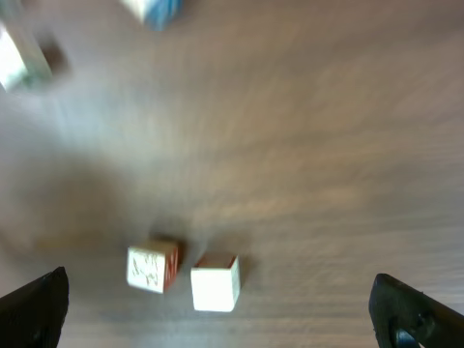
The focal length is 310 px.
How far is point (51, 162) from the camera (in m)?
0.29
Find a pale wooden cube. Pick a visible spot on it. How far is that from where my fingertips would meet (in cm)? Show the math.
Where the fingertips would meet: at (218, 288), depth ≈ 9.5 cm
Pale wooden cube: at (215, 275), depth ≈ 23.0 cm
Ahead = object depth - fingertip depth = 23.0 - 9.5 = 13.5 cm
Right of the fingertips ≈ -0.3 cm
Down from the fingertips ≈ 4.0 cm
Distance = √(ahead² + right² + down²) = √(13.5² + (-0.3)² + 4.0²) = 14.1 cm
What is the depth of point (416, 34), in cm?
20.7
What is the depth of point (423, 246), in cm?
21.9
